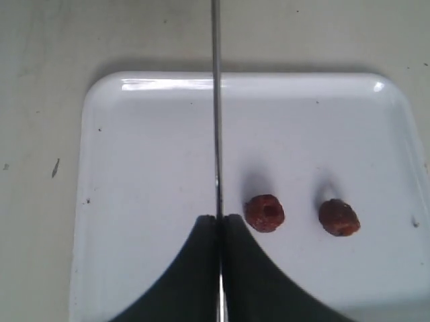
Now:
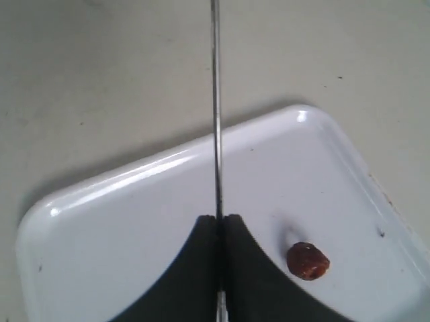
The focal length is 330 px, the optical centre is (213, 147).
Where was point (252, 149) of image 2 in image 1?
[318, 102]
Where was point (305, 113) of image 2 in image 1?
[382, 85]
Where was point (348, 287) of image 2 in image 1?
[367, 255]
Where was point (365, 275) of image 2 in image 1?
[387, 251]
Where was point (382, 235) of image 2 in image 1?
[415, 225]
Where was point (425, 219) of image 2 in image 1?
out of view
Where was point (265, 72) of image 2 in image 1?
[355, 34]
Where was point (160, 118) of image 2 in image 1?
[239, 43]
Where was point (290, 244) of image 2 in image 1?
[327, 198]
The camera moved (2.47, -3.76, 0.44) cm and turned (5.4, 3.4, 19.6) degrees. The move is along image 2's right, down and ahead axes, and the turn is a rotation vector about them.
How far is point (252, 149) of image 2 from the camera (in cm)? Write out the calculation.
In image 1: (318, 102)
Lens distortion: small
With the camera's turn undone = (318, 102) rotated by (-5.4, -3.4, -19.6) degrees = (281, 105)
Parallax in y = 105 - 149 = -44 px
Pixels from centre = 105 - 147 = -42 px
Depth = (focal length × move down - pixels from centre × move ahead) / parallax = (330 × (-3.76) - (-42) × 0.44) / (-44) = (-1240.8 - (-18.48)) / (-44) = -1222.32 / (-44) = 27.8 cm
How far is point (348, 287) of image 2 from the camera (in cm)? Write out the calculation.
In image 1: (367, 255)
Lens distortion: small
With the camera's turn undone = (367, 255) rotated by (-5.4, -3.4, -19.6) degrees = (380, 231)
Parallax in y = 231 - 287 = -56 px
Pixels from centre = 231 - 147 = 84 px
Depth = (focal length × move down - pixels from centre × move ahead) / parallax = (330 × (-3.76) - 84 × 0.44) / (-56) = (-1240.8 - 36.96) / (-56) = -1277.76 / (-56) = 22.8 cm
